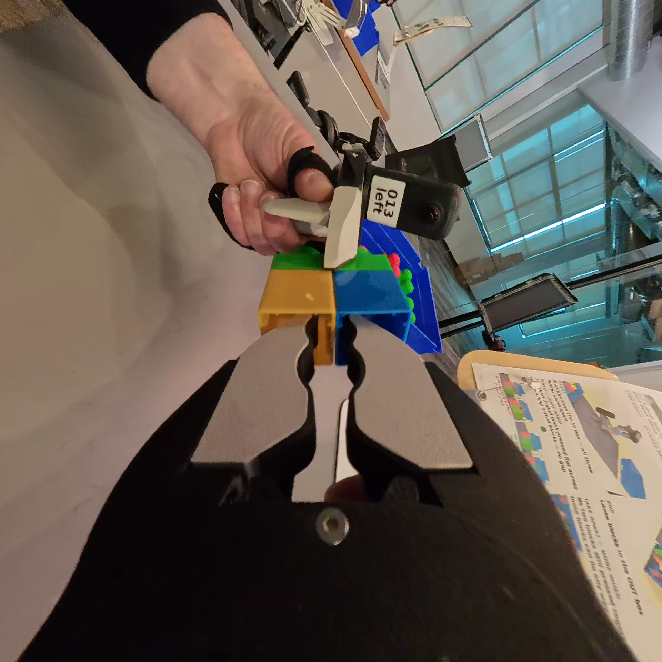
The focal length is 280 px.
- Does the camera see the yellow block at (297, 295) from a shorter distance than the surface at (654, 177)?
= Yes
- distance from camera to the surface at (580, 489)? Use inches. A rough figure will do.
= 11
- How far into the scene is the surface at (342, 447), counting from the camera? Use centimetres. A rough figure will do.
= 37
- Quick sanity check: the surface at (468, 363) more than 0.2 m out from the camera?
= Yes
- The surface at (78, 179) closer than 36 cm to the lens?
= Yes
